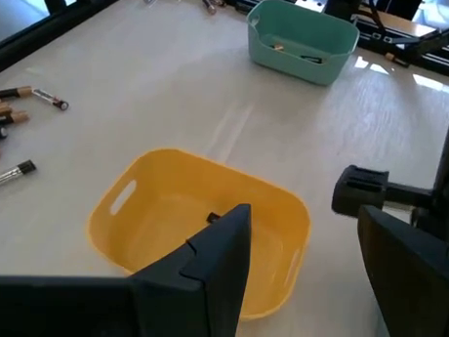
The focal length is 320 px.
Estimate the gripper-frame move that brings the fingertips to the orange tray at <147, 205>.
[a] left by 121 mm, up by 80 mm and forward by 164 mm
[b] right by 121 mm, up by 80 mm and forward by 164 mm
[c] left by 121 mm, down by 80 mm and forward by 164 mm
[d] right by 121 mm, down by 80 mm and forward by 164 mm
[c]
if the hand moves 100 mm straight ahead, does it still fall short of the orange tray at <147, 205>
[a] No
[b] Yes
[b]
